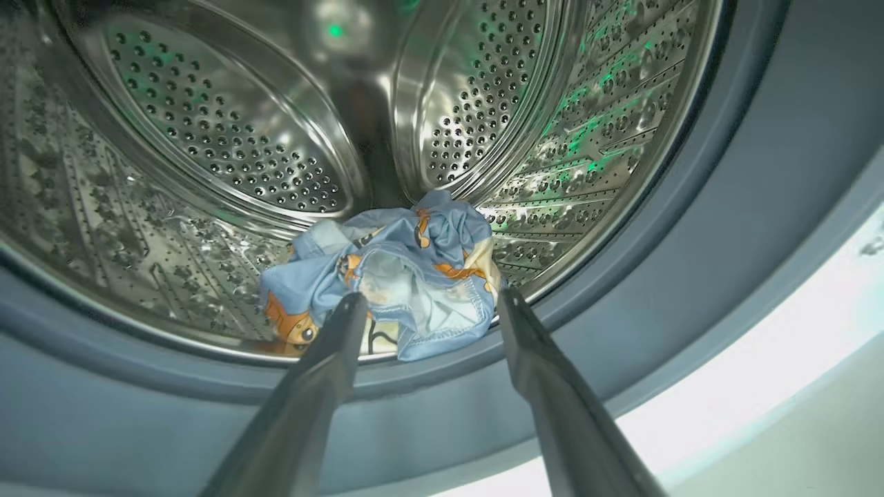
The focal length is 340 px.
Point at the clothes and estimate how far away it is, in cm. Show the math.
Location: (393, 276)
Edges: (269, 317), (492, 257)
Apparent size = sqrt((492 - 269)^2 + (317 - 257)^2) = 231 px
Actual size: about 14.6 cm
Depth = focal length * actual size / apparent size = 340 * 14.6 / 231 = 21.5 cm
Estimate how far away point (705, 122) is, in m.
0.14
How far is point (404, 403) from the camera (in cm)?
18.3
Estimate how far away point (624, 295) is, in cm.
16.5
